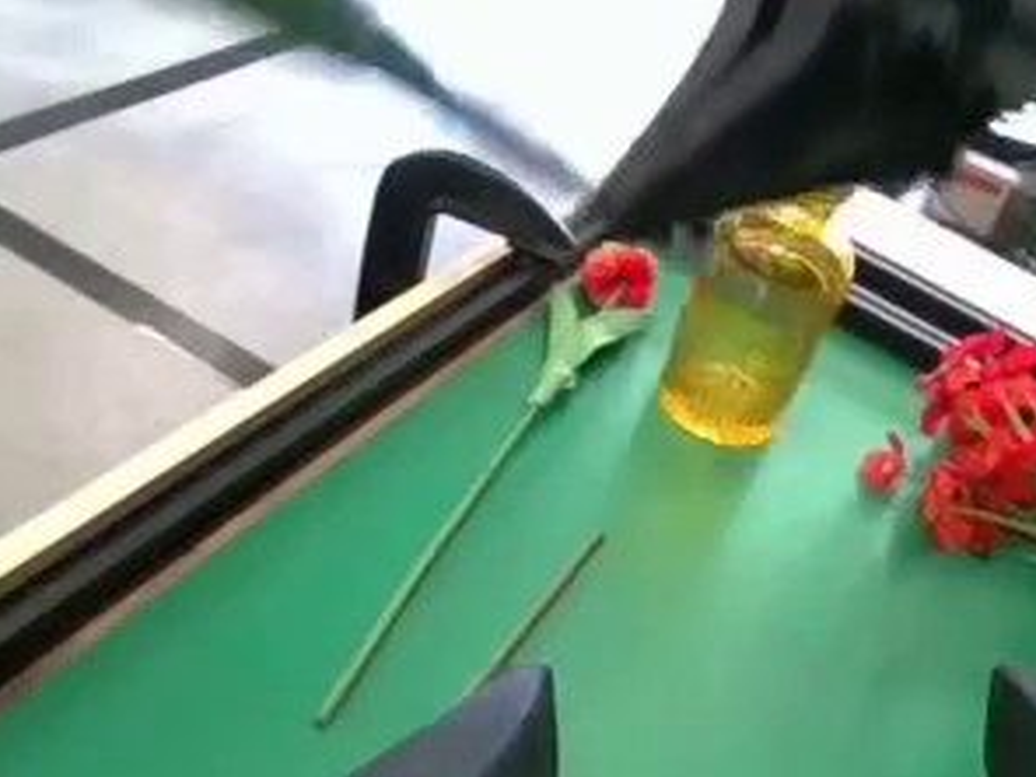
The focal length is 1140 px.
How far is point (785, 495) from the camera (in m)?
0.514
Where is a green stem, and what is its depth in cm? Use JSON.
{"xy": [421, 568], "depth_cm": 41.4}
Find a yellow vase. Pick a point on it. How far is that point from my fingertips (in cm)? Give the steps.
Where the fingertips would meet: pixel (774, 724), depth: about 11.0 cm
Yellow vase: pixel (778, 271), depth: about 48.3 cm
Forward = object depth - fingertip depth = 48.3 - 11.0 = 37.3 cm
Right of the fingertips: about 3.6 cm
Down from the fingertips: about -12.8 cm
Total distance = sqrt(forward^2 + right^2 + down^2) = sqrt(37.3^2 + 3.6^2 + (-12.8)^2) = 39.6 cm
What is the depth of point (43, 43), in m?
2.199
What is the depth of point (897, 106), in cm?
26.5
